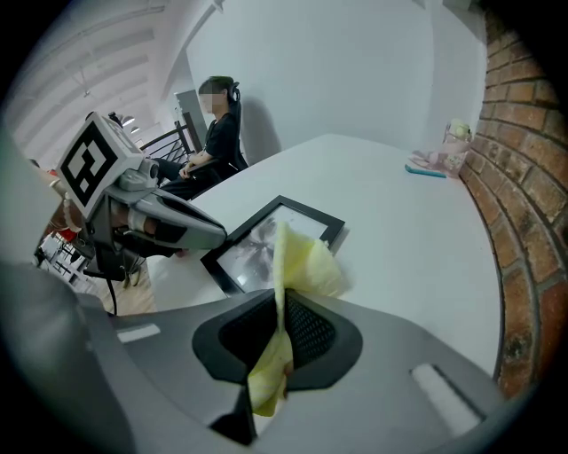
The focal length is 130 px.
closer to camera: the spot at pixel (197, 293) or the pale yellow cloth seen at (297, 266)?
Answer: The pale yellow cloth seen at (297, 266)
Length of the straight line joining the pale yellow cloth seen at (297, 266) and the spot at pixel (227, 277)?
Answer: Roughly 0.080 m
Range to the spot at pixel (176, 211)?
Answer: Roughly 0.122 m
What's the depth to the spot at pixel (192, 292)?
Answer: Roughly 0.135 m
